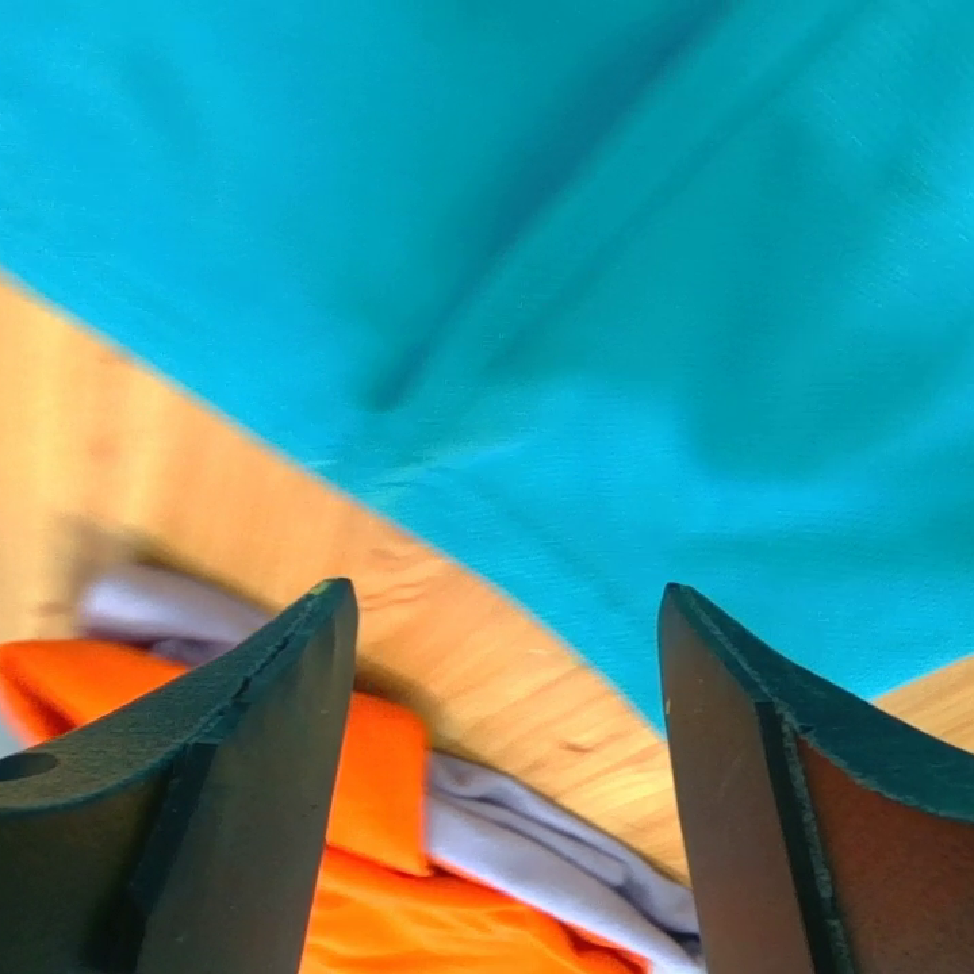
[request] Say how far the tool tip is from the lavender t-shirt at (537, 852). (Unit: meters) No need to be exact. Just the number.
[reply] 0.17
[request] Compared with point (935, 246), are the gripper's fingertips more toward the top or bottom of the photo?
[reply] bottom
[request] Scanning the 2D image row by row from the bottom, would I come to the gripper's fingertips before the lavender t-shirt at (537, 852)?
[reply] no
